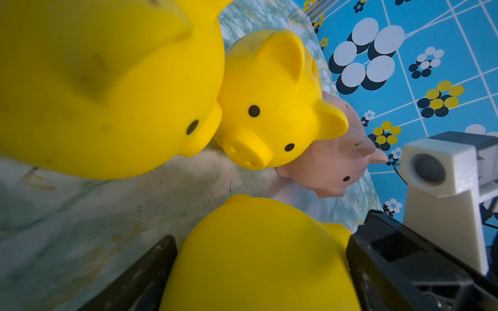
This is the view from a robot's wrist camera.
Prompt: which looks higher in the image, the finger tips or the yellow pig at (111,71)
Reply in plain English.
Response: The yellow pig at (111,71) is higher in the image.

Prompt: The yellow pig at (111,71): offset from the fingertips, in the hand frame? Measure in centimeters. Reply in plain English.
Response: Approximately 4.0 cm to the left, 8.4 cm up and 1.2 cm back.

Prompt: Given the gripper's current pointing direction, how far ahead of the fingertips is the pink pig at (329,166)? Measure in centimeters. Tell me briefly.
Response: 9.1 cm or so.

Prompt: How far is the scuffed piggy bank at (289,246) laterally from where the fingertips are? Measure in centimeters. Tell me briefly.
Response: Roughly 1.4 cm to the right.

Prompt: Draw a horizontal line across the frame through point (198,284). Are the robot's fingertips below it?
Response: No.

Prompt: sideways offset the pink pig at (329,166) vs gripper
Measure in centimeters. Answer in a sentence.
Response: It comes to 7.5 cm to the right.

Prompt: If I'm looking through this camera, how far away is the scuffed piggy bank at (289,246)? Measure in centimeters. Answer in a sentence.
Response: It's roughly 7.6 cm from the lens.

